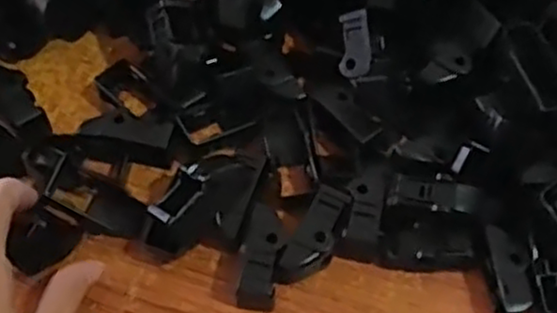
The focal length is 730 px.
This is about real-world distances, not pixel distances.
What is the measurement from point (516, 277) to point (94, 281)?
19.7 centimetres

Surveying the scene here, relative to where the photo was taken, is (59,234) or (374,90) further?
(374,90)

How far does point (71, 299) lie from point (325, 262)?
0.12 m

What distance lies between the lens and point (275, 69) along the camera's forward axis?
39.6 centimetres

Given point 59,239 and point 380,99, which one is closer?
point 59,239

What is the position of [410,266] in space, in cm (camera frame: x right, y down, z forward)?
(6.3, 5.2, 34.5)

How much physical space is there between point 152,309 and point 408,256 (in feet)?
0.41

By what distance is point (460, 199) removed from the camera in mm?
347

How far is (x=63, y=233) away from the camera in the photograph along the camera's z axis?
1.121 feet

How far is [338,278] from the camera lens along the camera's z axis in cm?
35.2

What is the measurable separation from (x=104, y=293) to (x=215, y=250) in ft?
0.19

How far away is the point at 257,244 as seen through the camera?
0.34 meters

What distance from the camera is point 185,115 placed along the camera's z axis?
38.4 cm

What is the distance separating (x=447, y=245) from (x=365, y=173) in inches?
2.06

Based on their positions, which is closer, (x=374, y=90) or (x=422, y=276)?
(x=422, y=276)

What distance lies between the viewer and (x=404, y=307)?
34.6 cm

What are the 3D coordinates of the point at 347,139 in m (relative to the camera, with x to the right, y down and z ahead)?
(0.036, -0.009, 0.386)

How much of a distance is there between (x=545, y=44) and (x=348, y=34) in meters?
0.10

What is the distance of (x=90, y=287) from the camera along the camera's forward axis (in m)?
0.34

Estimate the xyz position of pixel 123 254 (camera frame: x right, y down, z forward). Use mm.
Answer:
(-76, 48, 355)

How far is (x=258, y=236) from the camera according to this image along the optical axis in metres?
0.34
